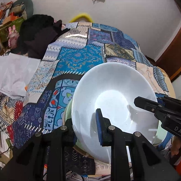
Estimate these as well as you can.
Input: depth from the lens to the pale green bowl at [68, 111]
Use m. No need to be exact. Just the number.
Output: 0.12
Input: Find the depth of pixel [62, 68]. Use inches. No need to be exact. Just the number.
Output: 12
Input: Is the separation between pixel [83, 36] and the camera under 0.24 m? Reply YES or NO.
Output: NO
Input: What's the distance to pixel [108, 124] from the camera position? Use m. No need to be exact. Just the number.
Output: 0.09
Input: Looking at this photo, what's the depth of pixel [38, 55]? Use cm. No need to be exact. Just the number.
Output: 40
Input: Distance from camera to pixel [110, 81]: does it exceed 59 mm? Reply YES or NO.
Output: YES
